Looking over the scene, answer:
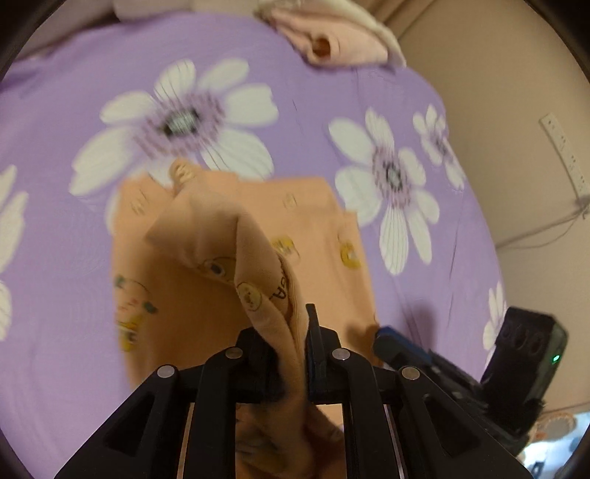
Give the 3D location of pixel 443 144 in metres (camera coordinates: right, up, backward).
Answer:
(0.413, 0.299, -0.475)

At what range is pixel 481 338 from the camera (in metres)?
0.31

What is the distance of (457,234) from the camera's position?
0.34m

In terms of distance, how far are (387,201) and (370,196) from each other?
30 millimetres

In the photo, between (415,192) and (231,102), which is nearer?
(231,102)

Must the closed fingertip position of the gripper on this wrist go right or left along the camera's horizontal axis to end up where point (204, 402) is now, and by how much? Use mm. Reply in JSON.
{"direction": "left", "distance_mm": 27}

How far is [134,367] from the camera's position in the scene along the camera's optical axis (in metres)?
0.12

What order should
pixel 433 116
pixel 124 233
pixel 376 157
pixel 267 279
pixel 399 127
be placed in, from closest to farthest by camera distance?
1. pixel 267 279
2. pixel 124 233
3. pixel 376 157
4. pixel 399 127
5. pixel 433 116

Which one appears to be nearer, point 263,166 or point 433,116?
point 263,166

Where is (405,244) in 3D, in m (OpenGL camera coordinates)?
(0.143, 0.011, -0.266)

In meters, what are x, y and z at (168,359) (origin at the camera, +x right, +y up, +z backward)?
(-0.087, -0.074, -0.129)

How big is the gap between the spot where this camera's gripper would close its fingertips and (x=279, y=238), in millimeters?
78

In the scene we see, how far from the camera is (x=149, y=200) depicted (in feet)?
0.52

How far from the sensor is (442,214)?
33.7 cm

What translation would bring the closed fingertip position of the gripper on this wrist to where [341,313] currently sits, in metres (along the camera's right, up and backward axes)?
(0.041, -0.016, -0.057)

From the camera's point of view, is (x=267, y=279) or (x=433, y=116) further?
(x=433, y=116)

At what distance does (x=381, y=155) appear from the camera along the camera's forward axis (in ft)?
0.97

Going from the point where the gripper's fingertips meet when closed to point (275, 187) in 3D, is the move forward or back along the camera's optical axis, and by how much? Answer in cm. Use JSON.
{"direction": "forward", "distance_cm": 7.6}

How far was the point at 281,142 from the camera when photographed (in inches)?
9.29

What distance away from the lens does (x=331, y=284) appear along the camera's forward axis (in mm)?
193

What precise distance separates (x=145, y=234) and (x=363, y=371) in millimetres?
171

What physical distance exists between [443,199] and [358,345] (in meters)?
0.34

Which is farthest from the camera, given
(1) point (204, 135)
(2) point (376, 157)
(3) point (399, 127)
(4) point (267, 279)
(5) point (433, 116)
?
(5) point (433, 116)

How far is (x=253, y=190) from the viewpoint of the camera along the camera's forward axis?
0.650 feet

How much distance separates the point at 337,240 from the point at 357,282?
0.04 meters

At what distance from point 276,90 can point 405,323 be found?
33.5 cm
